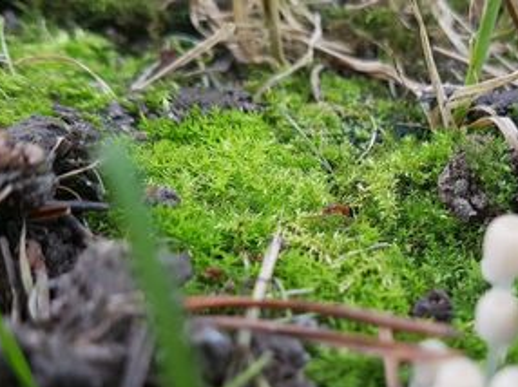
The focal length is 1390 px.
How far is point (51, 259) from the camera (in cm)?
23.6
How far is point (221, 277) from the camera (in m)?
0.240
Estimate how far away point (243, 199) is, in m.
0.271
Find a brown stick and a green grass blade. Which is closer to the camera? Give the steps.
Brown stick: at (326, 310), depth: about 21.8 cm
Green grass blade: at (19, 358), depth: about 18.6 cm
Comparison: 18.6 < 21.8
Answer: green grass blade
